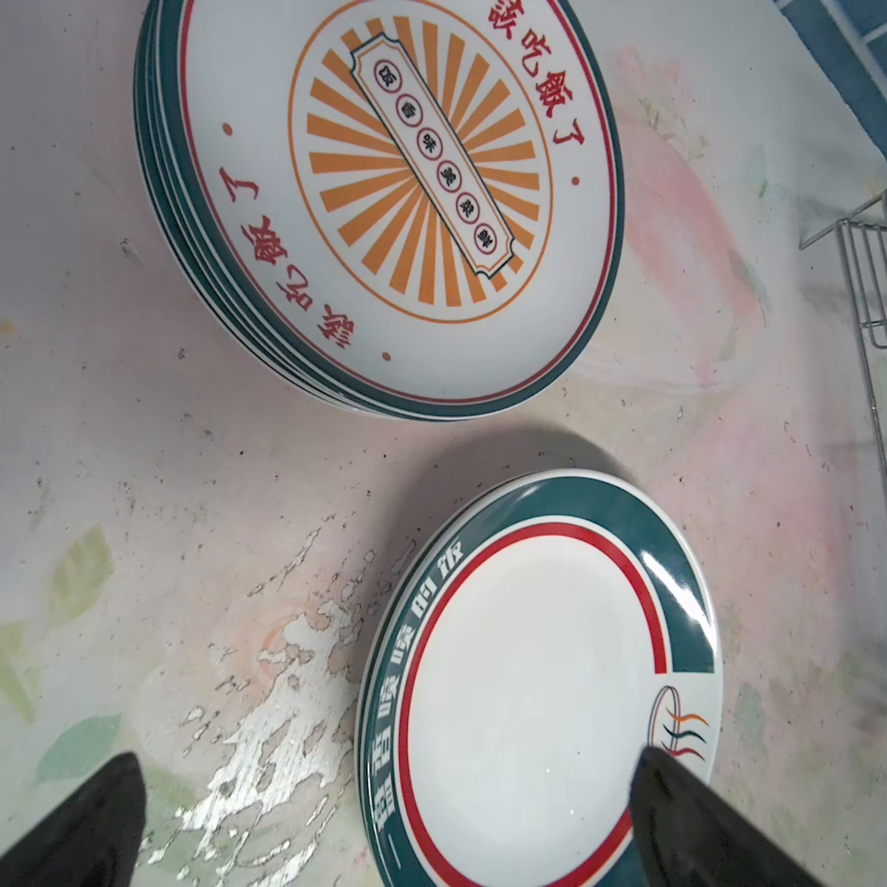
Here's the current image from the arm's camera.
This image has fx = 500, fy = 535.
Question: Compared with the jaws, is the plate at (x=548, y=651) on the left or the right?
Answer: right

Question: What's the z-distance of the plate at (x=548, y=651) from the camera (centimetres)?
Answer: 24.7cm

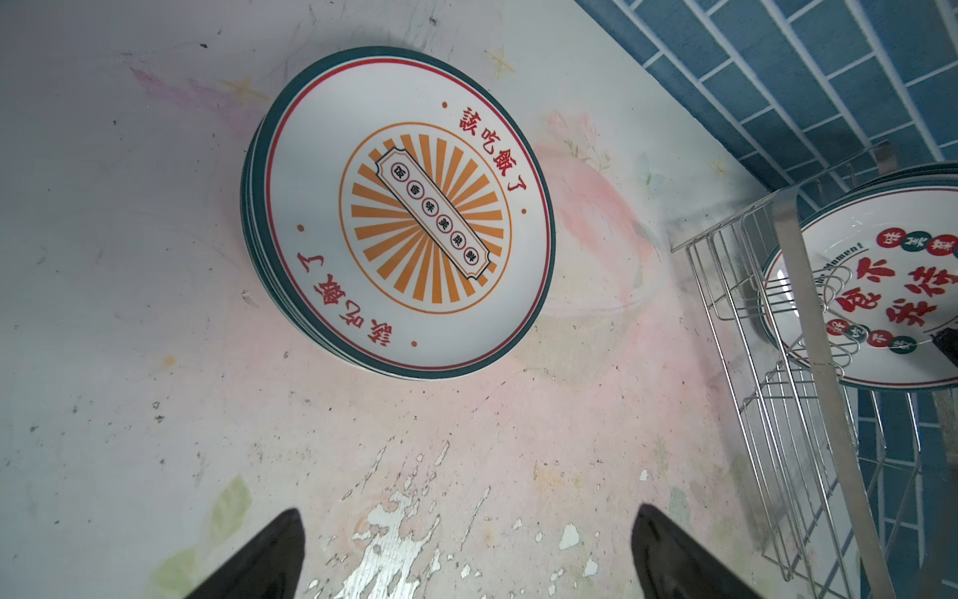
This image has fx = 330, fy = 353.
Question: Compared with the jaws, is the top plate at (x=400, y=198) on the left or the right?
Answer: left

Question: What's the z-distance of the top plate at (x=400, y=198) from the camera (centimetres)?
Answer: 20.0cm

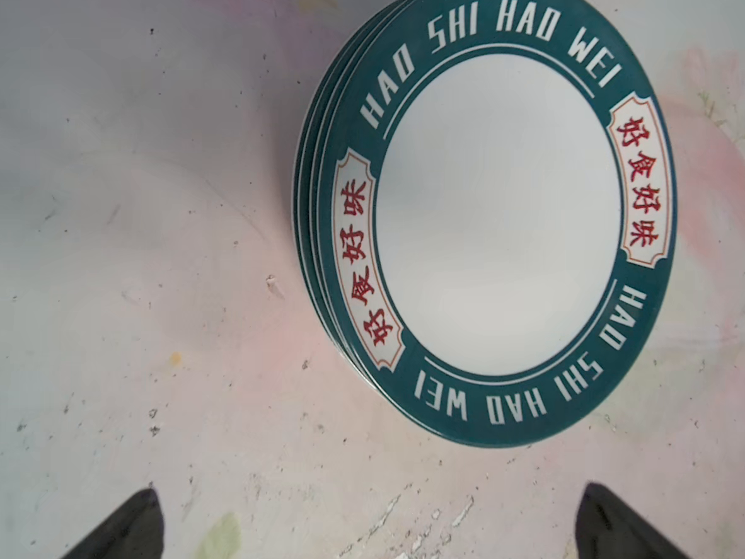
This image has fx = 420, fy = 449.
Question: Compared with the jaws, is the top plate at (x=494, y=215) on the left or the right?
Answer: right

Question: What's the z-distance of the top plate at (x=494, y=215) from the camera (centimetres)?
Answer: 19.7cm

